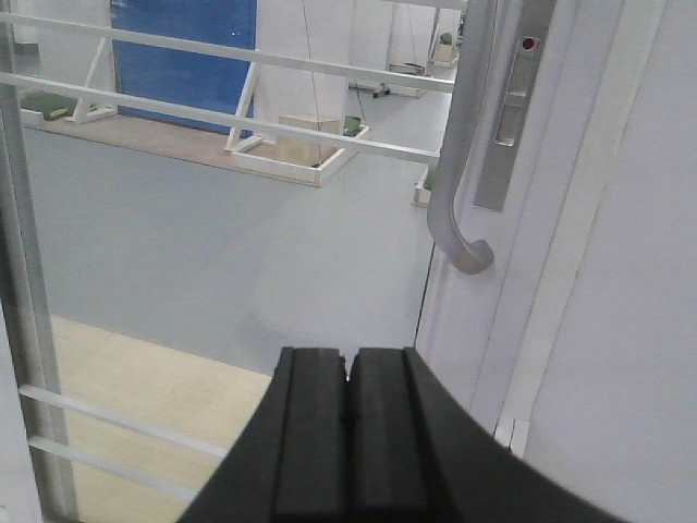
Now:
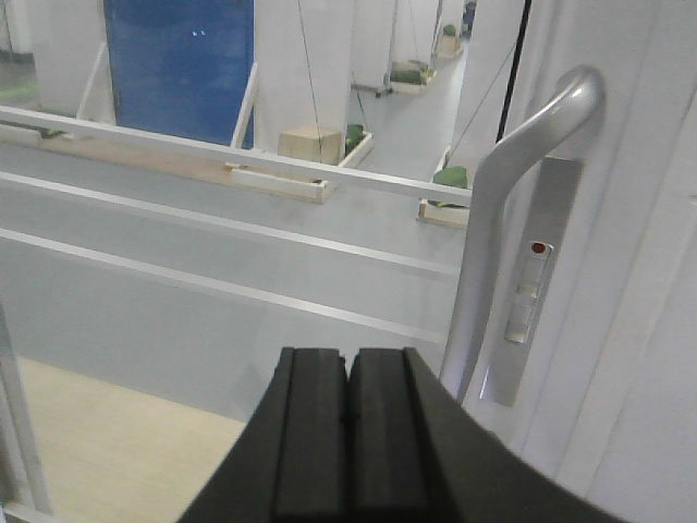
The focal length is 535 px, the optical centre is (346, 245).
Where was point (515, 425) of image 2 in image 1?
[504, 233]
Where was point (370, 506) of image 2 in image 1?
on the gripper
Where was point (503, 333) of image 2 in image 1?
[495, 137]
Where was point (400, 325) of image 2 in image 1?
[402, 143]
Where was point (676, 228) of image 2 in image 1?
[646, 17]
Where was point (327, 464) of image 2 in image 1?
on the gripper
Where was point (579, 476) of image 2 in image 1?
[561, 285]
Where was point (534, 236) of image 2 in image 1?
[524, 33]
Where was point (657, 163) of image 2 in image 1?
out of view
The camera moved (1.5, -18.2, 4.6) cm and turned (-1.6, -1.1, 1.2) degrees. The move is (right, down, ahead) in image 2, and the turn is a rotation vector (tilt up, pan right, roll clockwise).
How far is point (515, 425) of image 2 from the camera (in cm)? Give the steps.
Match in image 1: (504, 233)
Lens distortion: small
With the camera's turn undone = (504, 233) rotated by (1.6, 1.1, -1.2) degrees = (515, 214)
Shift in y = 214 − 425 = -211 px
Pixels from centre = 214 − 245 = -31 px
Depth = (focal length × move down − pixels from centre × move ahead) / shift = (535 × (-18.2) − (-31) × 4.6) / (-211) = (-9737 − (-142.6)) / (-211) = -9594.4 / (-211) = 45.5 cm
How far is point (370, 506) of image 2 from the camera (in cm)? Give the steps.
Match in image 1: it moves with the camera, so can't triangulate
Depth ≈ 7.3 cm
